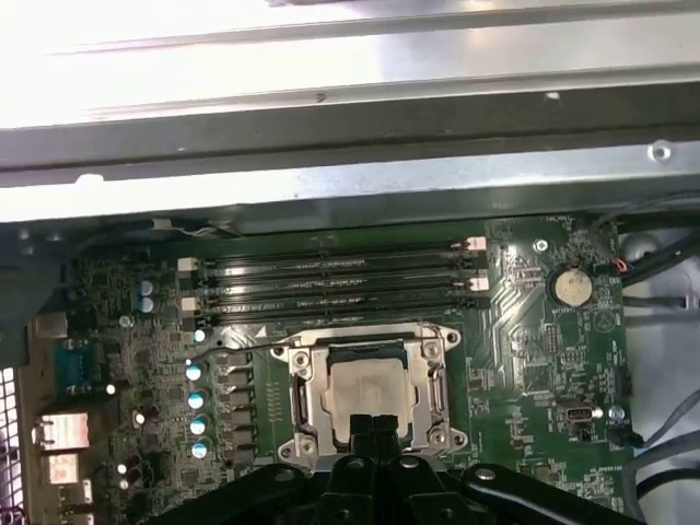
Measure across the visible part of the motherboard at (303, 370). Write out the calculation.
Actual span ~ 30.3 cm
Opposite edges: (57, 377), (625, 361)
Span in the image = sqrt((625 - 57)**2 + (377 - 361)**2) = 568 px
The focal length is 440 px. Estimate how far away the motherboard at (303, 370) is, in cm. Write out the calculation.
Depth = focal length * actual span / span in the image = 440 * 30.3 / 568 = 23.5 cm
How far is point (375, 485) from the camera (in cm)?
10.5
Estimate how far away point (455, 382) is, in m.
0.23
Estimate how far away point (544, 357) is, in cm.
23.5
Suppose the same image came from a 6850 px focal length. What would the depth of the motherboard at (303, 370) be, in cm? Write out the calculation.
Depth = focal length * actual span / span in the image = 6850 * 30.3 / 568 = 365.4 cm
